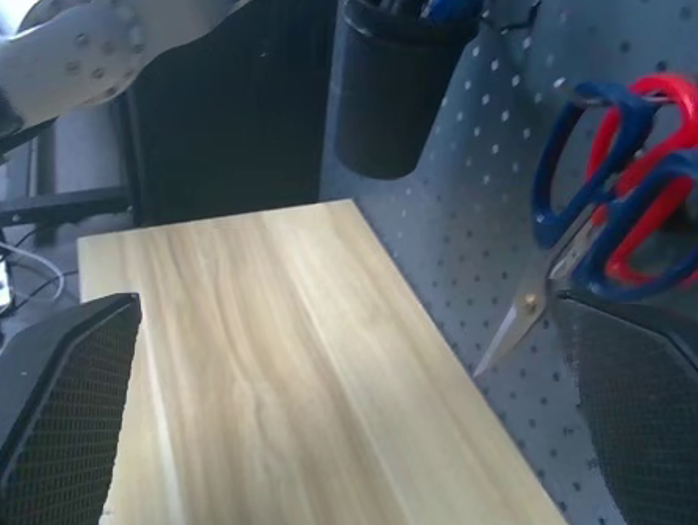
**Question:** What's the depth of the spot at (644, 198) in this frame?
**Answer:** About 25.7 centimeters.

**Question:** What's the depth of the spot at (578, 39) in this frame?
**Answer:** About 33.4 centimeters.

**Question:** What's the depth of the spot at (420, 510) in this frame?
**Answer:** About 38.6 centimeters.

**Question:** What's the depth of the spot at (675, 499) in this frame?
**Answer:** About 7.8 centimeters.

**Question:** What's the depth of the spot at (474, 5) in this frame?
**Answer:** About 33.3 centimeters.

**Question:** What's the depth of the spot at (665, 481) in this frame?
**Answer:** About 8.0 centimeters.

